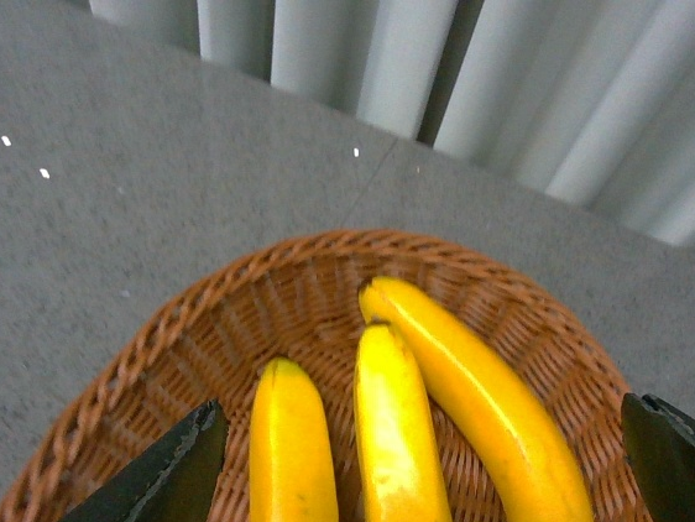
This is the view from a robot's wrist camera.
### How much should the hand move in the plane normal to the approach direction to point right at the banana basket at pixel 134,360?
left by 11.2 centimetres; down by 6.0 centimetres

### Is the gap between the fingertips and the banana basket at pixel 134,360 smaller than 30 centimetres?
yes

